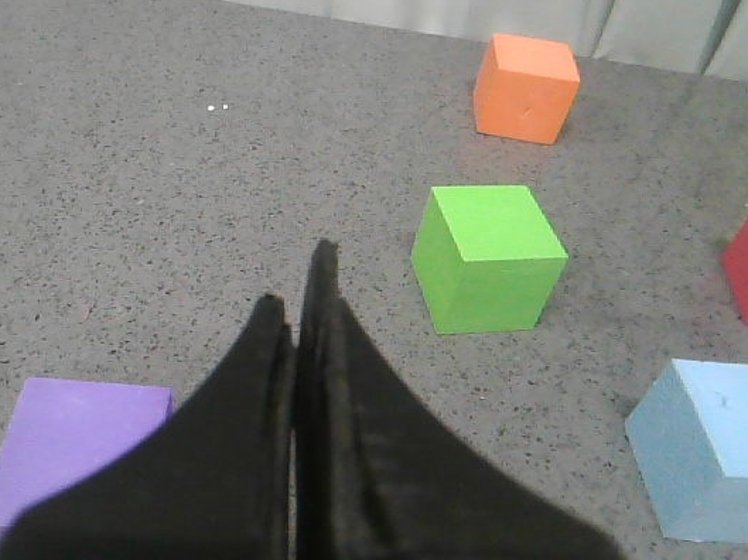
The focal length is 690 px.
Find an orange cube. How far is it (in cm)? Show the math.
Pixel: (526, 85)
Edges: (476, 79), (575, 97)
Apparent span = sqrt((575 - 476)^2 + (97 - 79)^2) = 101 px
True span: about 8.0 cm
Distance = focal length * true span / apparent span = 690 * 8.0 / 101 = 54.7 cm
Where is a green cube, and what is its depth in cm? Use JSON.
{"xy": [488, 256], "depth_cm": 36.9}
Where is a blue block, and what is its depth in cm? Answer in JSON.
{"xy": [693, 432], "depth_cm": 31.4}
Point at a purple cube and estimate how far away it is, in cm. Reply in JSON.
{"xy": [71, 426], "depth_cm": 27.3}
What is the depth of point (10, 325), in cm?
37.6
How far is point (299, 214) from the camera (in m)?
0.47
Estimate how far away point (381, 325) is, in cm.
40.3
